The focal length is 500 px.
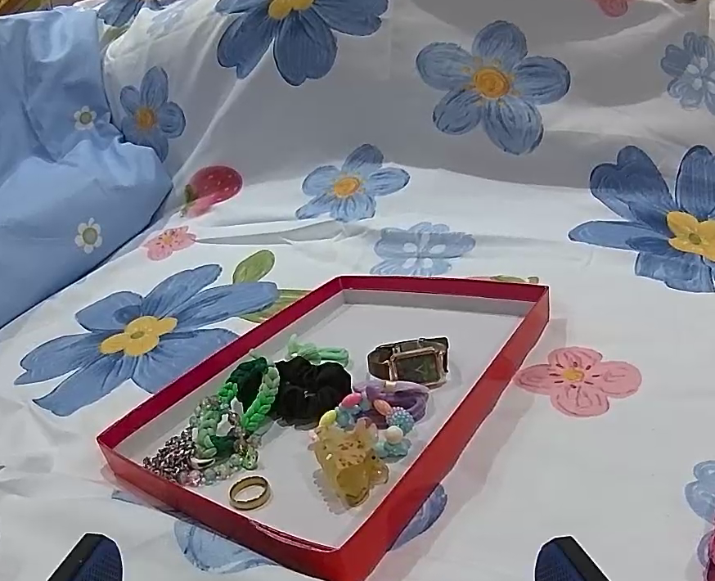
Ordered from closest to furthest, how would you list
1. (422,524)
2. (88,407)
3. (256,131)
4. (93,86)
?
(422,524) → (88,407) → (256,131) → (93,86)

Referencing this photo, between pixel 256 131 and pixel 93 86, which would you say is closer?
pixel 256 131

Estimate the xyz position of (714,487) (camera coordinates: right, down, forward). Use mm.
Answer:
(185, 88, 195)

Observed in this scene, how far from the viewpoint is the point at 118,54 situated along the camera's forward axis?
80.5 centimetres

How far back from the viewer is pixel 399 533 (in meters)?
0.207

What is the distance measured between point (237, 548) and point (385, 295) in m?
0.319

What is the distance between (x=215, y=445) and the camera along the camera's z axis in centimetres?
28.9

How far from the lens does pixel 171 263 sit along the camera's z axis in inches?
25.14

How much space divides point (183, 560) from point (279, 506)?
75mm

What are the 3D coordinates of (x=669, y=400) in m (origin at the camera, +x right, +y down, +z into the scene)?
(0.195, 0.058, 0.264)

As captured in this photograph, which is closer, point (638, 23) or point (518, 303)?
point (518, 303)

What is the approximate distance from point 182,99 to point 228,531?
2.382ft

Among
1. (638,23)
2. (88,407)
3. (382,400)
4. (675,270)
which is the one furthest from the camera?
(638,23)

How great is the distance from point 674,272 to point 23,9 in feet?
5.708

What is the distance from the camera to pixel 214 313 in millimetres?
494

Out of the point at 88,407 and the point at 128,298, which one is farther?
the point at 128,298

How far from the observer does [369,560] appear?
0.613 ft

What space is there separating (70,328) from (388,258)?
1.238 ft

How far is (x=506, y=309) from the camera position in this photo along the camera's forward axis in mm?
407

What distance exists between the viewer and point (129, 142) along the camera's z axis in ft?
2.643

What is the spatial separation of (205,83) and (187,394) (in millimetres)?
556

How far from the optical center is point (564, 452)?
0.805 feet

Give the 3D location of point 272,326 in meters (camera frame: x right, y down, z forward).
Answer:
(-0.074, 0.030, 0.431)
